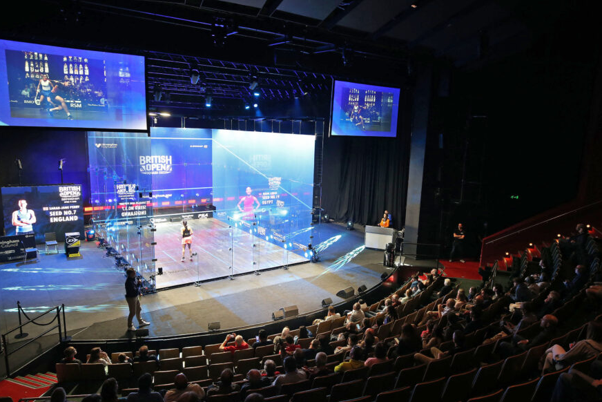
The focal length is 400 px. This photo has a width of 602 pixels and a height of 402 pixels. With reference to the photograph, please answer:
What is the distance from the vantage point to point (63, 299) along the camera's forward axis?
936cm

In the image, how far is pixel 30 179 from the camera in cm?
1535

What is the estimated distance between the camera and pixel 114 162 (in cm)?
1198

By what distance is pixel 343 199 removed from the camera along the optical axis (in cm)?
1821

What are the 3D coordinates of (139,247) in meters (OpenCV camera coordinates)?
(-4.23, 1.23, 10.62)

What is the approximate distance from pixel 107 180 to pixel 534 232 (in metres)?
13.2

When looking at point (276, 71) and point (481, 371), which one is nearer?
point (481, 371)

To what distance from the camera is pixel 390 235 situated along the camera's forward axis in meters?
14.0

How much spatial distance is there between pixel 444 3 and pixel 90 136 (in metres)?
11.2

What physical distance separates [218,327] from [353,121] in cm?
645

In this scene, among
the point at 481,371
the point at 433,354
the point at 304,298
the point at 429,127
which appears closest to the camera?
the point at 481,371

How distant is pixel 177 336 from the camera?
7.63m

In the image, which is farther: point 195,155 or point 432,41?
point 195,155

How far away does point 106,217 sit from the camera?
43.5 ft

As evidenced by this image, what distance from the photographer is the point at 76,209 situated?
14.6m

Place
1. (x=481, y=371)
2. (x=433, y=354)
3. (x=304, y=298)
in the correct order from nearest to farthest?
(x=481, y=371) → (x=433, y=354) → (x=304, y=298)

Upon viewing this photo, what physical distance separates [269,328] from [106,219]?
26.1 ft

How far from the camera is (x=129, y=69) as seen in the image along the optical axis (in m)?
7.49

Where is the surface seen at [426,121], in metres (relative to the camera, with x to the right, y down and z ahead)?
(3.99, -2.53, 12.63)

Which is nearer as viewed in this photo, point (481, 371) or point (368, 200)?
point (481, 371)

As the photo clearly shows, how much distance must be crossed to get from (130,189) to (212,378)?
7012mm

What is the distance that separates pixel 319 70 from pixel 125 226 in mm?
6812

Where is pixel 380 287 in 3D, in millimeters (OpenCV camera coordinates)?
(2138, 2318, 10524)
